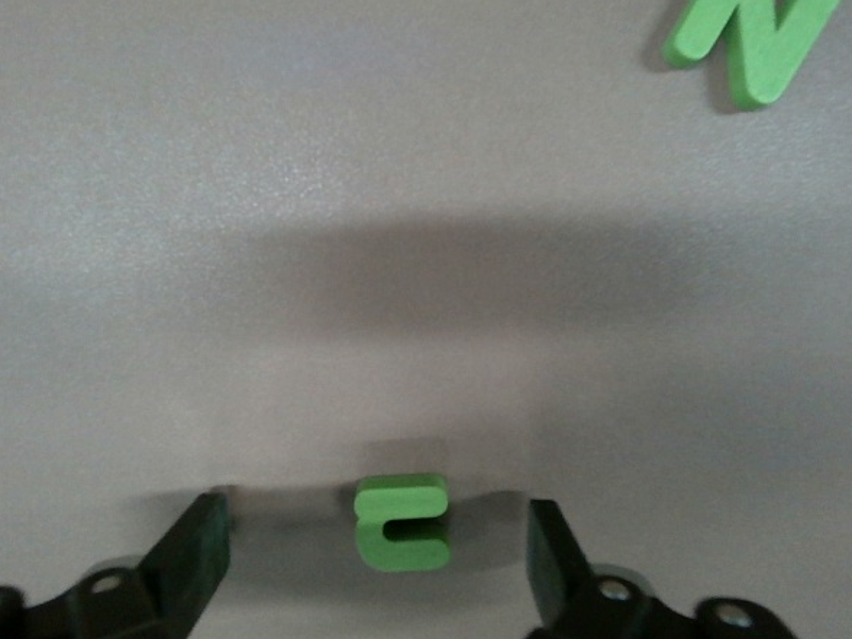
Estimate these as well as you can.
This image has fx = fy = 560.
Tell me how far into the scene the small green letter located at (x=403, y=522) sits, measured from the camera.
15.2 centimeters or so.
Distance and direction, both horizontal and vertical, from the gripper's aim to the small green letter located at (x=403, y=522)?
Shift 0.8 centimeters right and 0.8 centimeters up.
